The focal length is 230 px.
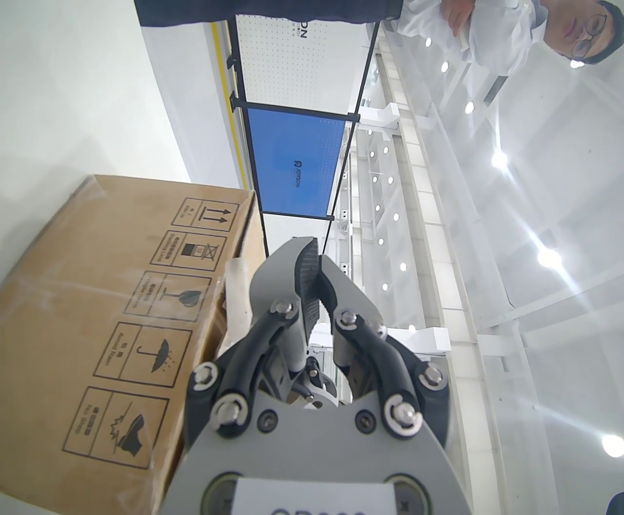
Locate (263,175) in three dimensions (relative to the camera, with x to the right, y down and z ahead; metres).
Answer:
(-0.657, -0.993, 2.784)

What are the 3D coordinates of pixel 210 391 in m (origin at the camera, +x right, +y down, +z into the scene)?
(-0.032, 0.040, 0.068)

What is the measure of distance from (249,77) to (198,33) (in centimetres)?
59.0

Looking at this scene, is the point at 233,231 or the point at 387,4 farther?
the point at 387,4

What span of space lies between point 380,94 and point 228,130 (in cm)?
488.6

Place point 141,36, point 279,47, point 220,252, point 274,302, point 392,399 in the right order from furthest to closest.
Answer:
point 279,47 → point 141,36 → point 220,252 → point 274,302 → point 392,399

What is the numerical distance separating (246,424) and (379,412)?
0.035 m

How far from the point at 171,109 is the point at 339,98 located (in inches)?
53.92

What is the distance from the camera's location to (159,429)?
114mm

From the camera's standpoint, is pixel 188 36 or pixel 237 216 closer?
pixel 237 216

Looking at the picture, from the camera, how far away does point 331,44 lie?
1682 millimetres

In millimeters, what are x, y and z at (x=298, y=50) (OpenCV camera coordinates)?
(-161, -1606, 1737)

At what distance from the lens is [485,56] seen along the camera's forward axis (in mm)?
559

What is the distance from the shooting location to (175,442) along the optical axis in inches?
4.45

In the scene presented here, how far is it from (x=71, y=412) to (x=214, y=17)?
35.68 inches

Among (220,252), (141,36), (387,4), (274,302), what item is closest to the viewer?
(274,302)

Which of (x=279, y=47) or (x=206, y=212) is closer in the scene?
(x=206, y=212)

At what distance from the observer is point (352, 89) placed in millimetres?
1922

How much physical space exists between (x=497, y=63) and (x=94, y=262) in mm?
927

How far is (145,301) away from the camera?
15.1cm

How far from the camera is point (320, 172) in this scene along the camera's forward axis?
2.663 m

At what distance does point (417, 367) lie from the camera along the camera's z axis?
0.074 metres

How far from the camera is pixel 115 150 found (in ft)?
0.791
